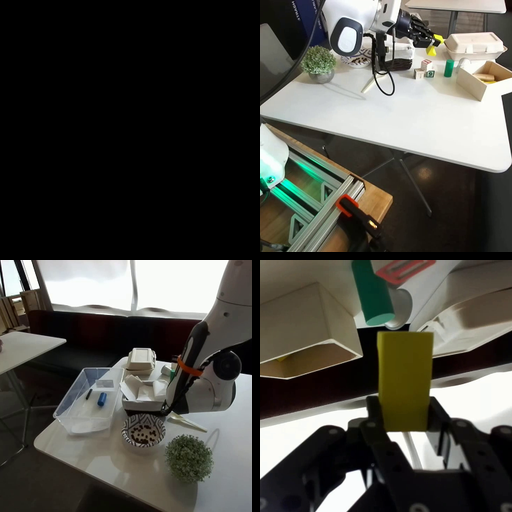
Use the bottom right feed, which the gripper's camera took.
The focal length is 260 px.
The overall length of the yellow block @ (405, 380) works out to 0.060 m.
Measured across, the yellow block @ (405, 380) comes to 0.030 m.
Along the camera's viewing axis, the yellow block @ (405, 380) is 0.148 m out.
